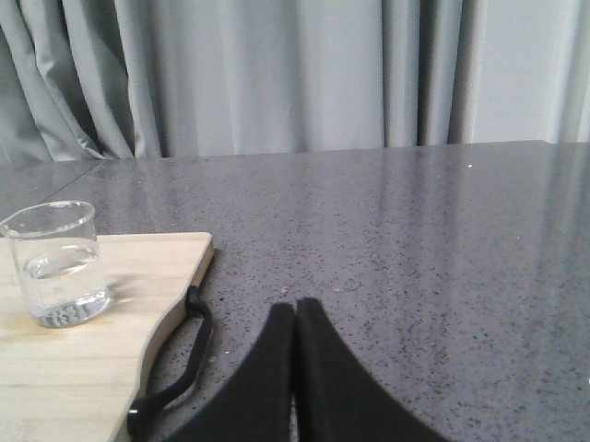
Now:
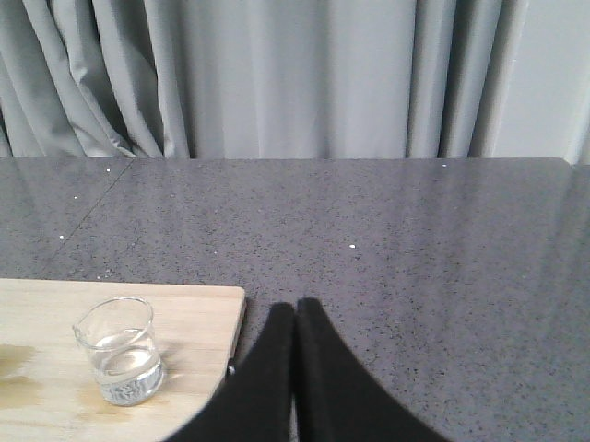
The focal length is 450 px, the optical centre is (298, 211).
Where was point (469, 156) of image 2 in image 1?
[448, 142]
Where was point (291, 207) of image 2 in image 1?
[267, 184]
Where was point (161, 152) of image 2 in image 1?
[132, 152]
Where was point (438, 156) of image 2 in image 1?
[417, 144]
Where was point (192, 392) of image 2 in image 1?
[142, 312]
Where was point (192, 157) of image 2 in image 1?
[164, 156]
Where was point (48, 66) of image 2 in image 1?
[15, 64]
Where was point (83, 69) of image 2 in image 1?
[50, 62]
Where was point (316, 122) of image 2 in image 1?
[291, 114]
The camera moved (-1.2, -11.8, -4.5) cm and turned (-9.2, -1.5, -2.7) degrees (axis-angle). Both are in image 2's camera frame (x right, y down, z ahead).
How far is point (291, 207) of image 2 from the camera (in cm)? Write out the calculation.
Same point in image 1: (267, 184)
Lens distortion: small
Without the rotation = (267, 184) rotated by (9.2, 1.5, 2.7) degrees = (281, 109)
Disparity in y = 109 - 207 = -98 px
Pixels from centre = 109 - 211 = -102 px
Depth = (focal length × move down - pixels from centre × move ahead) / disparity = (450 × (-11.8) - (-102) × (-4.5)) / (-98) = (-5310 - 459) / (-98) = -5769 / (-98) = 58.9 cm
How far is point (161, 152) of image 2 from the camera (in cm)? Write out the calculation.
Same point in image 1: (132, 152)
Lens distortion: small
Without the rotation = (132, 152) rotated by (9.2, 1.5, 2.7) degrees = (144, 69)
Disparity in y = 69 - 152 = -83 px
Pixels from centre = 69 - 211 = -142 px
Depth = (focal length × move down - pixels from centre × move ahead) / disparity = (450 × (-11.8) - (-142) × (-4.5)) / (-83) = (-5310 - 639) / (-83) = -5949 / (-83) = 71.7 cm
